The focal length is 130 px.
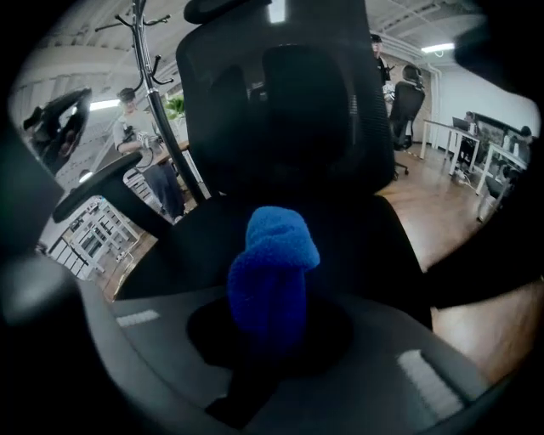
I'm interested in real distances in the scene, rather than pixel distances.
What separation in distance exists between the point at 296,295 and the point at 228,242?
0.186 metres

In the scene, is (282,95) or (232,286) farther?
(282,95)

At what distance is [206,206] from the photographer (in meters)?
0.336

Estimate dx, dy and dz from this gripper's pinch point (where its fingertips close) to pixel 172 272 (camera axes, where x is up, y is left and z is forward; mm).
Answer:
(-54, 182, 86)

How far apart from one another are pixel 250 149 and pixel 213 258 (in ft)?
0.739

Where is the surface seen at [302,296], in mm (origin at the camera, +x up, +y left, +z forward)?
(-47, -17, 66)

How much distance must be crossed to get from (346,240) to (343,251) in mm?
20

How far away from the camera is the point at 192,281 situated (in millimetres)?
176

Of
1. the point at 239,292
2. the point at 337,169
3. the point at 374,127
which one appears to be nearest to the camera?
the point at 239,292

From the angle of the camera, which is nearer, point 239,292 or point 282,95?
point 239,292

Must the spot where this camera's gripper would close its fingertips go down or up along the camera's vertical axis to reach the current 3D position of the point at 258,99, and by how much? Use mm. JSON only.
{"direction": "up", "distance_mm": 260}

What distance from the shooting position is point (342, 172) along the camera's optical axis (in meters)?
0.228

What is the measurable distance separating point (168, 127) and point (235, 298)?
60.6cm

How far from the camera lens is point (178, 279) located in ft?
0.591

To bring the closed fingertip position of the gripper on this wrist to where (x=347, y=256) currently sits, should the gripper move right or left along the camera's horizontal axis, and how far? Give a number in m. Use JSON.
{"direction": "right", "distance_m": 0.109}

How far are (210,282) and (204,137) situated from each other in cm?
30.6

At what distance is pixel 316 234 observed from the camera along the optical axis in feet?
0.649

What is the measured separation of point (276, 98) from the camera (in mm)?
178

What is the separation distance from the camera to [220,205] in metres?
0.322

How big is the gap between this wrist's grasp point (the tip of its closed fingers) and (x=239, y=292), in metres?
0.045

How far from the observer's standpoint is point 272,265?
6.5 cm

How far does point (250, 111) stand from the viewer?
201mm

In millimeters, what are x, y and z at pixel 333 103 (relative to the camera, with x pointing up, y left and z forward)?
(182, -98, 158)

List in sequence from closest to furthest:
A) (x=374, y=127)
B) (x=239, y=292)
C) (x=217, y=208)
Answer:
(x=239, y=292), (x=374, y=127), (x=217, y=208)

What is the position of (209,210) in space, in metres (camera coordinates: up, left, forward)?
(0.012, 0.166, 0.316)

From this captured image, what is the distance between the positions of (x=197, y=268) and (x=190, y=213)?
0.189 m

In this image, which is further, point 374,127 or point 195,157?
point 195,157
